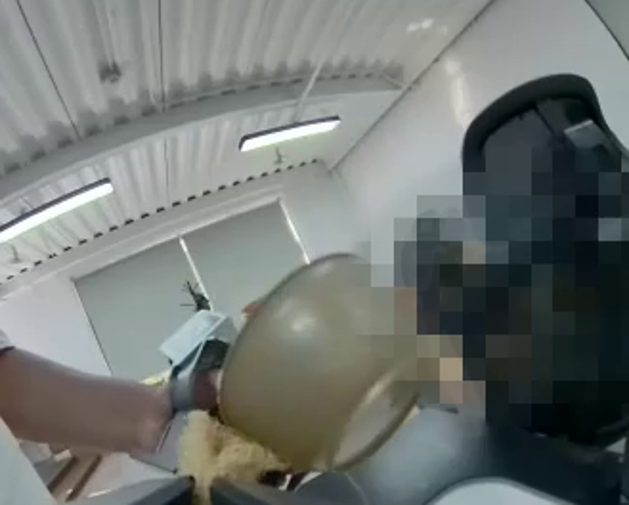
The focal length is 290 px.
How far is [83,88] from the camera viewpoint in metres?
1.515

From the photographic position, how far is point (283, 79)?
108.29 inches

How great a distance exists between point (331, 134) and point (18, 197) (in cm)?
377.3

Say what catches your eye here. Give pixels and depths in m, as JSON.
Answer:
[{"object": "scrubber", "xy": [203, 477], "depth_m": 0.087}, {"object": "bowl", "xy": [329, 362], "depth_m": 0.097}]

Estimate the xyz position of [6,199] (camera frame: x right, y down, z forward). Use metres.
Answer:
(-2.286, -0.621, 1.486)

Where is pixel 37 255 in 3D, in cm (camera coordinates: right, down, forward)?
(-335.0, -20.2, 256.3)

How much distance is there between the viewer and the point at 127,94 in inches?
71.95

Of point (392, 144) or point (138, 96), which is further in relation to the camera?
point (392, 144)

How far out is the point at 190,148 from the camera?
2880 mm

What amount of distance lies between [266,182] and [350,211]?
4.671 feet

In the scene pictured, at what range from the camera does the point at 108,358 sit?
2880mm

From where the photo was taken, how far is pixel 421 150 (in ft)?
12.201

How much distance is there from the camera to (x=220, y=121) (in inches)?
99.35

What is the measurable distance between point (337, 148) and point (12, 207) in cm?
421.6

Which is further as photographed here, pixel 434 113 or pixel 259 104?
pixel 434 113

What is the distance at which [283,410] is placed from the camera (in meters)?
0.095

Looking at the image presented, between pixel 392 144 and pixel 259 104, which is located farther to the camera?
pixel 392 144

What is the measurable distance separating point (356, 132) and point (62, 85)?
3635mm
